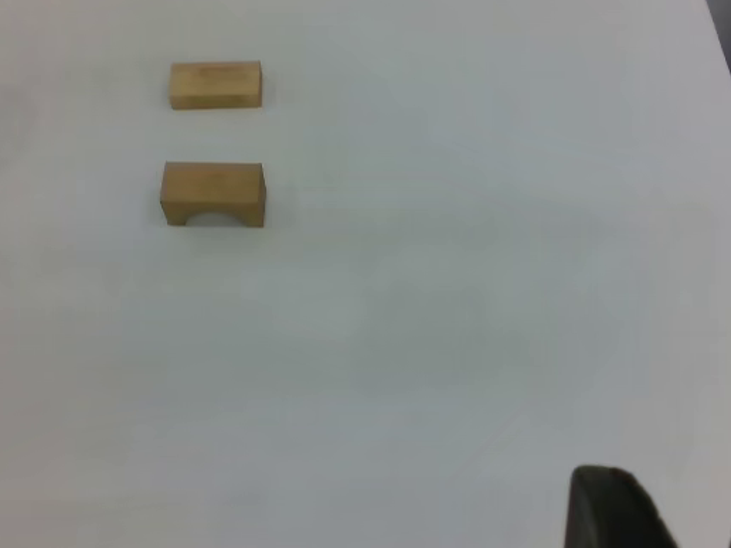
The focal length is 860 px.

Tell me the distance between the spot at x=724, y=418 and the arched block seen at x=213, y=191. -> 32.6 centimetres.
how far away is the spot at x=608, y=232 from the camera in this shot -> 55.7 centimetres.
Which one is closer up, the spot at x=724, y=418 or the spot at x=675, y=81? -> The spot at x=724, y=418.
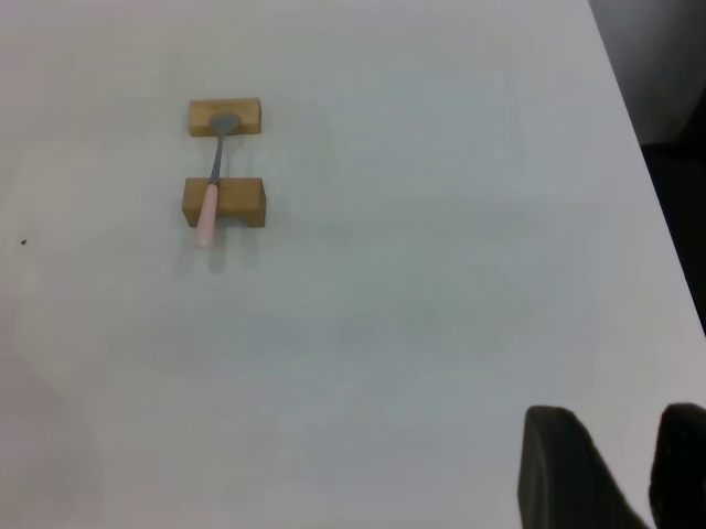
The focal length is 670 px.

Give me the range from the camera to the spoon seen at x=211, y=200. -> 52.0 centimetres.
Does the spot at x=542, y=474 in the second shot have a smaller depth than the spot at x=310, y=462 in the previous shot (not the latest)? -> Yes.
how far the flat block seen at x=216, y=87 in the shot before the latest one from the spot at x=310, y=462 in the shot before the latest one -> 26.9 centimetres.
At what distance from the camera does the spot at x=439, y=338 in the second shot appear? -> 50.4 centimetres.
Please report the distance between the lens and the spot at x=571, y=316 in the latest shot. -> 51.4 centimetres.
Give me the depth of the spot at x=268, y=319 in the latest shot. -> 51.1 centimetres.
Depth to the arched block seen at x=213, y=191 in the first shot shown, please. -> 52.8 centimetres.
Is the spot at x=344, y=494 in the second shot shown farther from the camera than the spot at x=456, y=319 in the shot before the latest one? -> No.
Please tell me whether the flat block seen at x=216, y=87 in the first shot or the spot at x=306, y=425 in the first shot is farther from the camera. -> The flat block seen at x=216, y=87 in the first shot.
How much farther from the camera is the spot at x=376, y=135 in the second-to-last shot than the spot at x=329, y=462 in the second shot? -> 13.2 centimetres.
